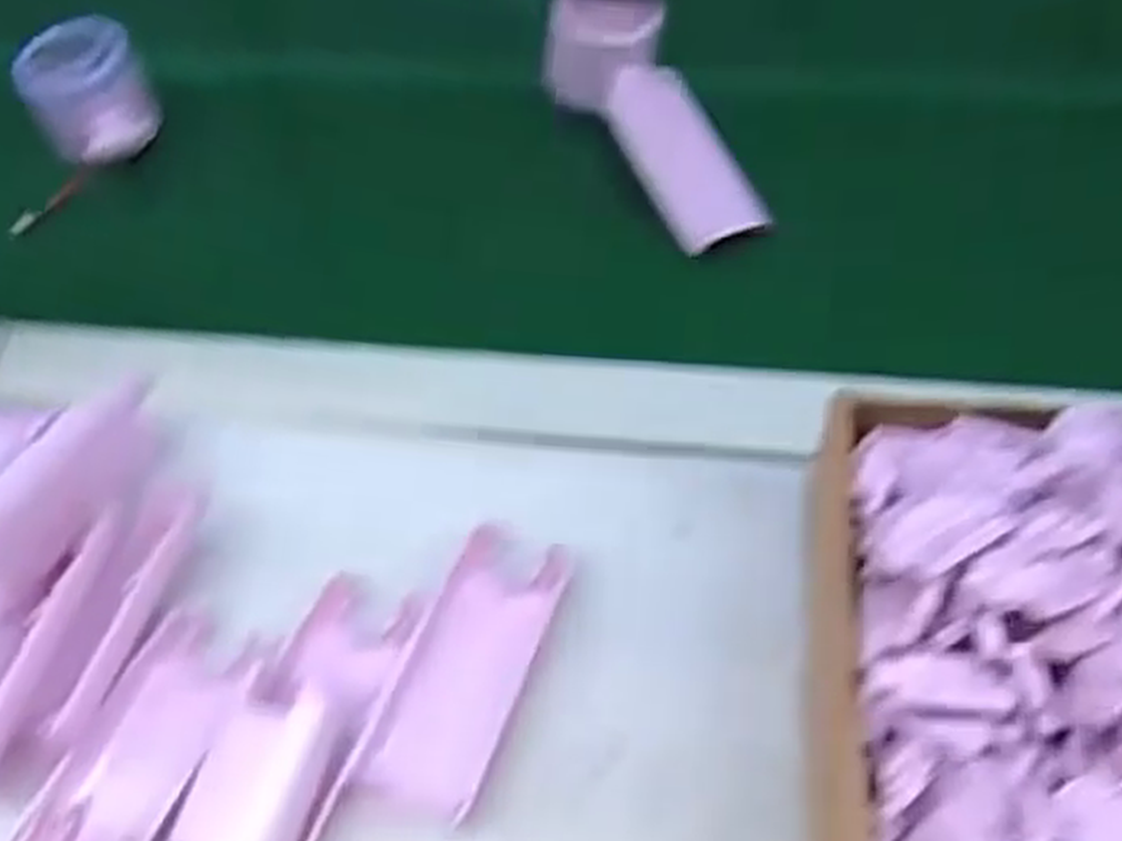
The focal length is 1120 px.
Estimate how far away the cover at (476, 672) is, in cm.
40.4
